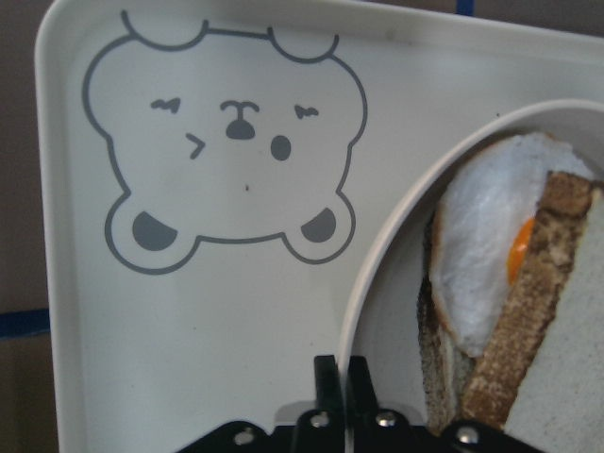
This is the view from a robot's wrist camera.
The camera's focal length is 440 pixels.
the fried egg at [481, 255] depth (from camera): 16.0 centimeters.
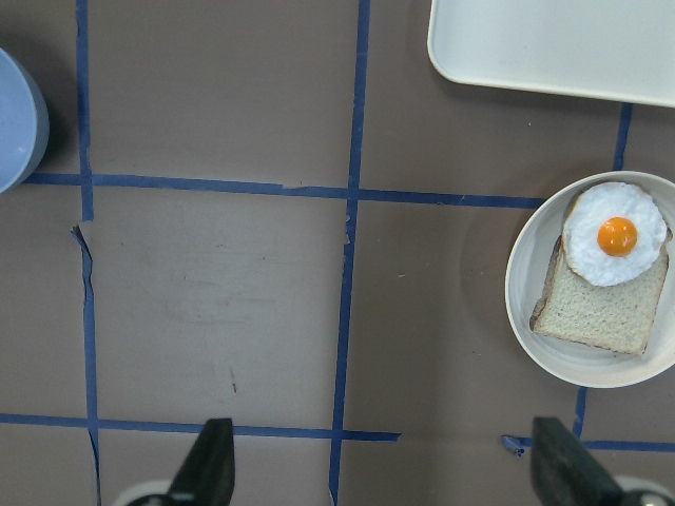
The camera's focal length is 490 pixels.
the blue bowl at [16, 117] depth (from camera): 41.9 centimeters.
